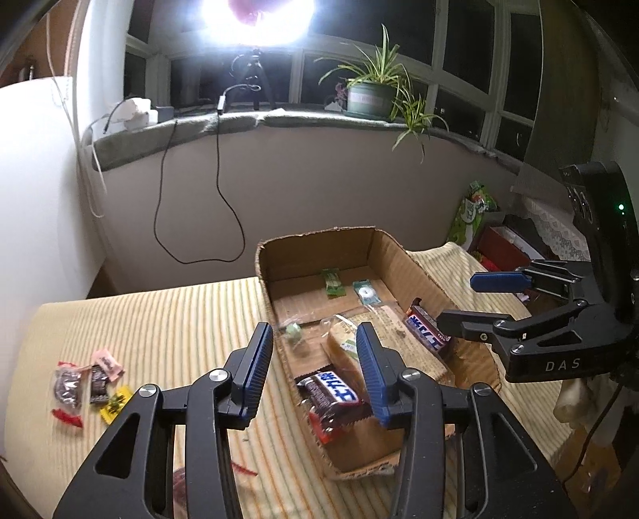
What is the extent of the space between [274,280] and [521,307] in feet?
1.349

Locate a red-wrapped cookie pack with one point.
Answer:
[68,389]

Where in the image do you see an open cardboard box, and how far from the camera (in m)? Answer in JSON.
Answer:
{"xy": [320, 248], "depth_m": 0.319}

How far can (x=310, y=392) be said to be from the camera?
18.1 cm

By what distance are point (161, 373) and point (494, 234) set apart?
3.180ft

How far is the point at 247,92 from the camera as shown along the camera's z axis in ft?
1.676

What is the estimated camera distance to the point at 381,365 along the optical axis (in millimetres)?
85

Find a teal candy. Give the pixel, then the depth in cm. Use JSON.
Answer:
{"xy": [366, 292], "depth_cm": 30.6}

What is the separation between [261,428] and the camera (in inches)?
6.98

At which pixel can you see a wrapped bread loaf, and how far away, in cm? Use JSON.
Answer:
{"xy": [344, 351], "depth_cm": 21.0}

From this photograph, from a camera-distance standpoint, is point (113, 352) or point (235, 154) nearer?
point (113, 352)

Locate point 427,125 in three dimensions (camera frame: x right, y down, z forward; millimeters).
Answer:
(248, -307, 432)

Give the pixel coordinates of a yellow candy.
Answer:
[116,403]

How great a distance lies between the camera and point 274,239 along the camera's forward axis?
28.8 centimetres

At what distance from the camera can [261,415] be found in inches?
7.42

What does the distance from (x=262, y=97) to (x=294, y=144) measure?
0.647ft

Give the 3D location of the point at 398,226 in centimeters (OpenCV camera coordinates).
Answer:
(27.6, -12.9, 77.2)

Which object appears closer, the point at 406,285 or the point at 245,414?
the point at 245,414

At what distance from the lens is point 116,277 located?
557 mm

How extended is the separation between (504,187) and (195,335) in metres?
1.202

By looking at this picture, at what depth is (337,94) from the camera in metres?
1.041

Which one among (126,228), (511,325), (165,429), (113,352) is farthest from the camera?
(126,228)

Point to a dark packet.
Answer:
(100, 383)
